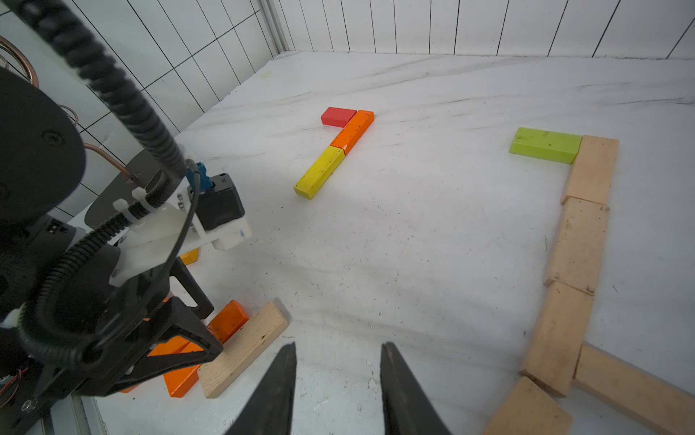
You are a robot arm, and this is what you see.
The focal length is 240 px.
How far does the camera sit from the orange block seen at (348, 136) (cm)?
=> 37.9 cm
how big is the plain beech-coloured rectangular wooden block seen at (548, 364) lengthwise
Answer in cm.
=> 7.5 cm
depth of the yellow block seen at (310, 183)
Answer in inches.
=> 13.4 in
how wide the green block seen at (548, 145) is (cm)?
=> 3.2 cm
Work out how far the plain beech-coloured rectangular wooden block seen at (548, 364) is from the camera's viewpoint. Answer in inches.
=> 6.7 in
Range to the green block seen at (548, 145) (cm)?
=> 27.3 cm
